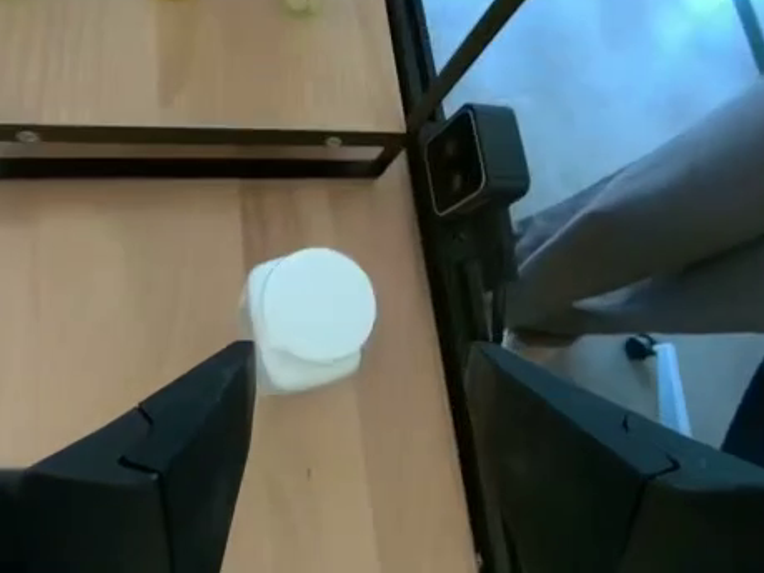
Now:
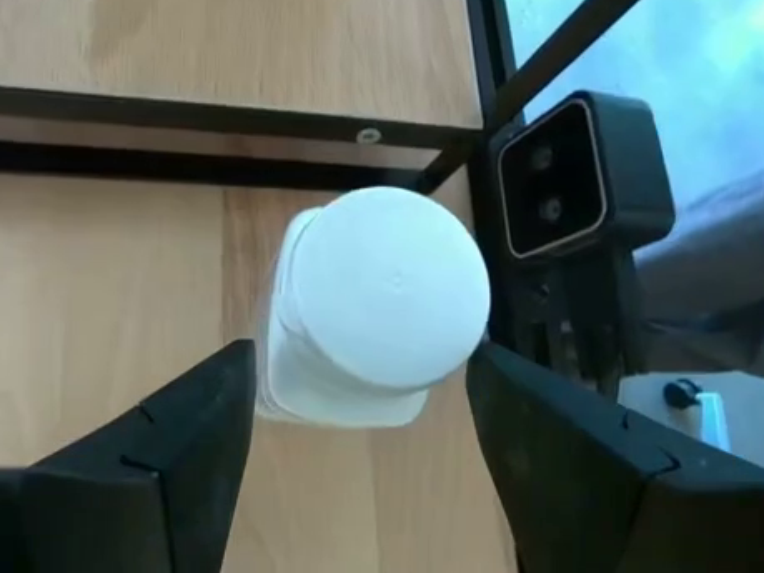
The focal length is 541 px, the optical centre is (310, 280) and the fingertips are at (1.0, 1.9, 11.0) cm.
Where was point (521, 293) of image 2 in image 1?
[447, 240]
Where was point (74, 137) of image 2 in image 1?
[148, 152]
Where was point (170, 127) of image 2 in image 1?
[210, 145]
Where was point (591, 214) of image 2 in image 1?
[477, 183]
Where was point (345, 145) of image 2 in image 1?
[320, 147]
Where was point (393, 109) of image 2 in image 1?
[347, 120]
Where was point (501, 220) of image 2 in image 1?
[429, 191]
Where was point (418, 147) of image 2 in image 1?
[367, 145]
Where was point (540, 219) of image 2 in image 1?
[452, 187]
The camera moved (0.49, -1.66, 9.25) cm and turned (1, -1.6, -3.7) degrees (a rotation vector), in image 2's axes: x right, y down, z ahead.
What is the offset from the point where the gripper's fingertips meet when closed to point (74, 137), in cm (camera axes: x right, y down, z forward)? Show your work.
Same point in image 1: (148, 152)
Lens distortion: small
Corrected for the turn = (148, 152) rotated by (-1, 1.6, 3.7) degrees = (173, 153)
Disparity in x = 173 - 74 = 99 px
Pixels from centre = 173 - 310 = -137 px
Depth = (focal length × move right - pixels from centre × move ahead) / disparity = (541 × 0.49 - (-137) × 9.25) / 99 = (265.09 - (-1267.25)) / 99 = 1532.34 / 99 = 15.5 cm
Right of the camera = (x - centre x) × depth / focal length = (74 - 310) × 15.5 / 541 = -6.8 cm
Down from the camera = (y - centre y) × depth / focal length = (137 - 280) × 15.5 / 541 = -4.1 cm
Offset = (right, down, depth) - fingertips = (-6.8, -4.1, 15.5) - (1.0, 1.9, 11.0) = (-7.8, -6.0, 4.5) cm
If I closed now, would that point be between the fingertips? no
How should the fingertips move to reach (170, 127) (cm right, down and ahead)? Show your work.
Same point in image 1: (210, 145)
Lens distortion: small
Corrected for the turn = (210, 145) rotated by (-1, 1.6, 3.7) degrees = (234, 150)
Disparity in x = 234 - 170 = 64 px
Pixels from centre = 234 - 310 = -76 px
Depth = (focal length × move right - pixels from centre × move ahead) / disparity = (541 × 0.49 - (-76) × 9.25) / 64 = (265.09 - (-703)) / 64 = 968.09 / 64 = 15.1 cm
Right of the camera = (x - centre x) × depth / focal length = (170 - 310) × 15.1 / 541 = -3.9 cm
Down from the camera = (y - centre y) × depth / focal length = (127 - 280) × 15.1 / 541 = -4.3 cm
Offset = (right, down, depth) - fingertips = (-3.9, -4.3, 15.1) - (1.0, 1.9, 11.0) = (-4.9, -6.2, 4.1) cm
If I closed now, would that point be between the fingertips? no
